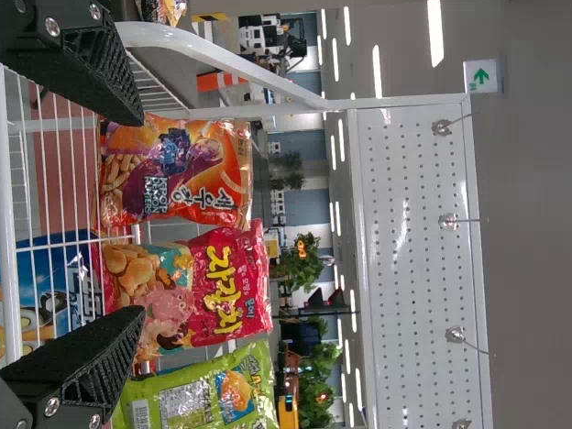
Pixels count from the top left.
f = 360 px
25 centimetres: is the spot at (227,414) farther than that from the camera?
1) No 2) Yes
2
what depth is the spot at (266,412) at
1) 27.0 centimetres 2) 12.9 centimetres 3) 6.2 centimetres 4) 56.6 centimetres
4
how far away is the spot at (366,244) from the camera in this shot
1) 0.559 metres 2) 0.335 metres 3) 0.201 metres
1
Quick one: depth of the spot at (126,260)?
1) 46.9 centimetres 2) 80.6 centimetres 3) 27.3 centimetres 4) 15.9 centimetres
1
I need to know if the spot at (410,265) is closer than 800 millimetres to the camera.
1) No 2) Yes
2
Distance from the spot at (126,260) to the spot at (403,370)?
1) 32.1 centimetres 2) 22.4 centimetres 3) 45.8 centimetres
3
